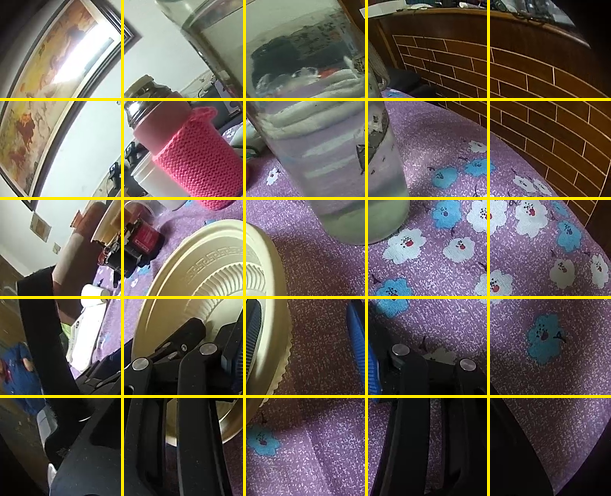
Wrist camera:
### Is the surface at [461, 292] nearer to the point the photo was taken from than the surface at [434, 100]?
yep

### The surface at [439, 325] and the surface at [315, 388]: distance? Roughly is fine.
approximately 3 inches

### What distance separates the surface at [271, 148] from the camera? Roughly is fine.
approximately 4 inches

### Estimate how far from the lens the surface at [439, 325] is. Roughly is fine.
approximately 4 inches

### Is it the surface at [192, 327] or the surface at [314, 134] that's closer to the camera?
the surface at [314, 134]

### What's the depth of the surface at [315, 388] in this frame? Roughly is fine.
approximately 4 inches

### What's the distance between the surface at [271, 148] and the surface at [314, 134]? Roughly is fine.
approximately 1 inch

